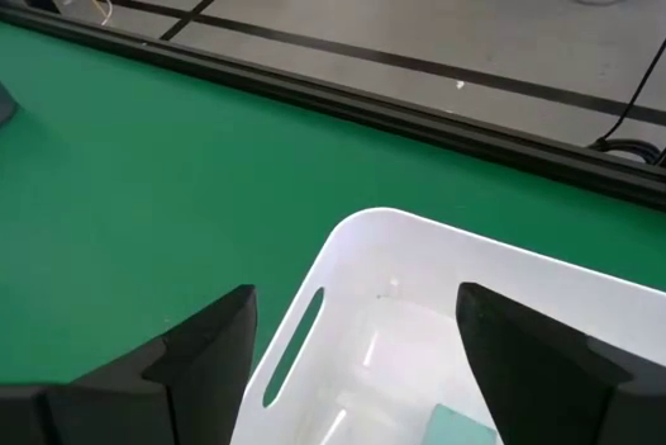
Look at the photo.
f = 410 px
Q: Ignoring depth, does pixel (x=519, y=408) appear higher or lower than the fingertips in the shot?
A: lower
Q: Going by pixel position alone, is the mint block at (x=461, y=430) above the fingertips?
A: no
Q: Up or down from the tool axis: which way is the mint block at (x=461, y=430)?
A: down
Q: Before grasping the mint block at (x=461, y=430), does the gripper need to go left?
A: no
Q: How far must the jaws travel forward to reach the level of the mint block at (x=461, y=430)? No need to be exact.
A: ~4 cm
